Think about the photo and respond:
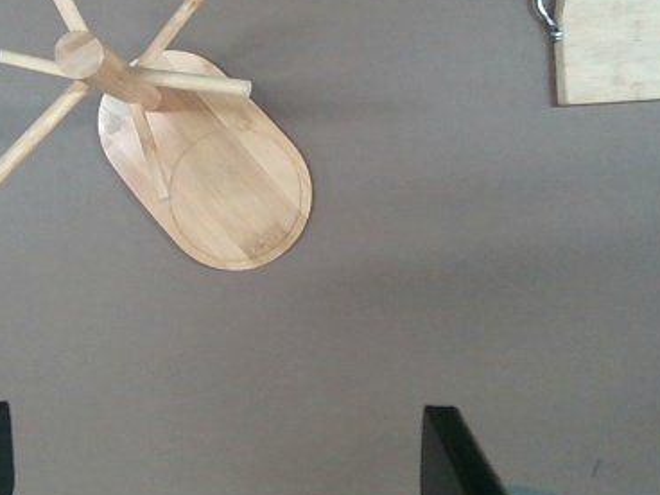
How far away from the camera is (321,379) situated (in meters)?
0.666

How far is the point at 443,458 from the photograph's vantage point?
5.41 inches

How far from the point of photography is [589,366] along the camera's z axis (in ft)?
2.304

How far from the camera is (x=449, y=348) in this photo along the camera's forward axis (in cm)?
68.0

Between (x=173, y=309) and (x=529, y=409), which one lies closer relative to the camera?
(x=173, y=309)

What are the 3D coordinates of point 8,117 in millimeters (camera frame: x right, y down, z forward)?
(-289, -116, 592)

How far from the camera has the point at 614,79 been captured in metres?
0.652

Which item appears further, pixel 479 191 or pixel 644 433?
pixel 644 433

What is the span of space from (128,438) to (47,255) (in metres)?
0.186

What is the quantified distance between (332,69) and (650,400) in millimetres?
442

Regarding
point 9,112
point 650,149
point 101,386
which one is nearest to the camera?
point 9,112

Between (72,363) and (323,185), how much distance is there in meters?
0.283

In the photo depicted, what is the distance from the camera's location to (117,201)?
2.022 ft

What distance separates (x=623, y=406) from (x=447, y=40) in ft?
1.277

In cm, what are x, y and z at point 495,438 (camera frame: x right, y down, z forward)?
(15.6, 18.0, 69.8)

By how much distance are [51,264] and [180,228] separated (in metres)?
0.123

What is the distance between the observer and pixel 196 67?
0.603 metres

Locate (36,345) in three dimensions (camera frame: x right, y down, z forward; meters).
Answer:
(-0.269, 0.090, 0.623)

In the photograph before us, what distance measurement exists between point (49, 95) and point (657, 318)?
23.97 inches

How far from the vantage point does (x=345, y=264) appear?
65.5 centimetres

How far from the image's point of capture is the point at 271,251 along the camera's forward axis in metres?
0.634

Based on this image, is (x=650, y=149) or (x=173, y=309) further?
(x=650, y=149)

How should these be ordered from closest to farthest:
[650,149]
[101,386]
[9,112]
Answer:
[9,112] → [101,386] → [650,149]
